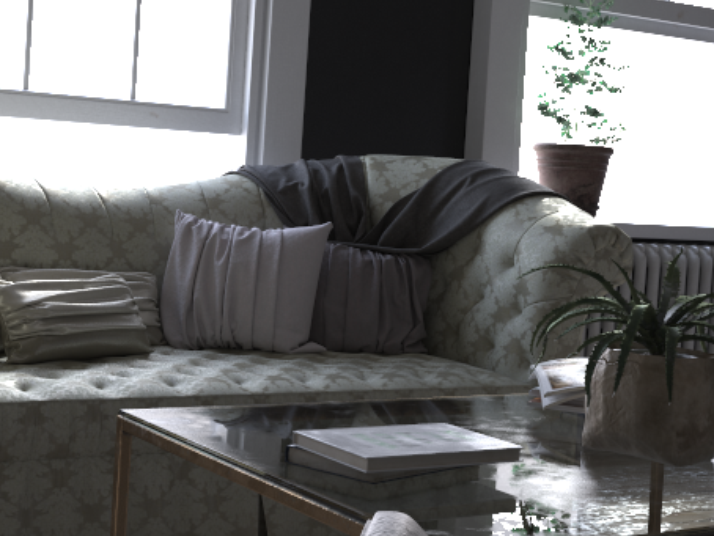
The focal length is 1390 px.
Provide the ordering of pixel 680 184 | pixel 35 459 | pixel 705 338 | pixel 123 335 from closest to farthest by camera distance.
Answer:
1. pixel 705 338
2. pixel 35 459
3. pixel 123 335
4. pixel 680 184

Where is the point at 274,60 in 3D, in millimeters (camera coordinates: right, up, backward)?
(-331, 833, -5565)

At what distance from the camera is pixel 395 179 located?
5.06 metres

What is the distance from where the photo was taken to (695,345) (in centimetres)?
672

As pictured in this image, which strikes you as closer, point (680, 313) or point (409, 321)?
point (680, 313)

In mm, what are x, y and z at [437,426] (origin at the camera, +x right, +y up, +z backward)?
(139, -273, -2413)

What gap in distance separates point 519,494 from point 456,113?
13.9 feet

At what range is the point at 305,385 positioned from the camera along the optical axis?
159 inches

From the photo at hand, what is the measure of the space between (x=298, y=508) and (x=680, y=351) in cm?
88

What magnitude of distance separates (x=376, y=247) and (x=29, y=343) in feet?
4.54

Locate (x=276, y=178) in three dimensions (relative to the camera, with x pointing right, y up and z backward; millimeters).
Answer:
(-295, 327, -5063)

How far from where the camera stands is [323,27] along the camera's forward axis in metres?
5.84

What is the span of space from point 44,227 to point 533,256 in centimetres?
160

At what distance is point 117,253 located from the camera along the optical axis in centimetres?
466

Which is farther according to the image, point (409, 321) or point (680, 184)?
point (680, 184)

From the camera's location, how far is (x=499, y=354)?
4609mm

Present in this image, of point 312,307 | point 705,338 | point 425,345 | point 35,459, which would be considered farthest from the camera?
point 425,345

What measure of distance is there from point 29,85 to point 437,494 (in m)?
3.44

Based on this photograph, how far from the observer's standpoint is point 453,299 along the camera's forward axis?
4.85 meters

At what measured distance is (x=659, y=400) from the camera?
245 cm

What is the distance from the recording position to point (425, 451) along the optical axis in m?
2.18

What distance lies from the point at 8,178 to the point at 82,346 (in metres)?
0.78
